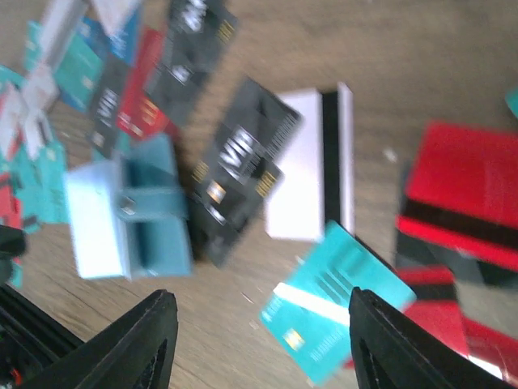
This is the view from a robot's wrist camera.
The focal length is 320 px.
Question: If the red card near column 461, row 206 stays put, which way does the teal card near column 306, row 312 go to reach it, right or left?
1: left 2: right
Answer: 2

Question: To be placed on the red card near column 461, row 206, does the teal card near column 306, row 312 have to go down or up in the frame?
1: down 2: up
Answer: 2

